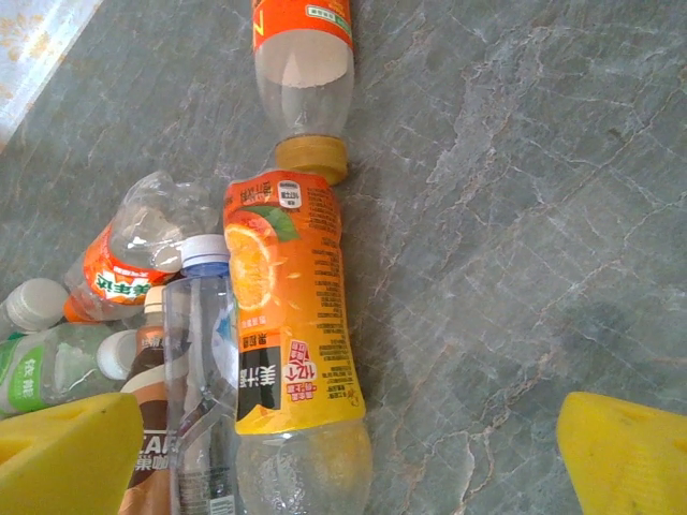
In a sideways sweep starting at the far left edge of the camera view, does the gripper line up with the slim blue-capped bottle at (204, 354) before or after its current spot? before
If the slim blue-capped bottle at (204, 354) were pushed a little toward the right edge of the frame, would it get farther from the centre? no
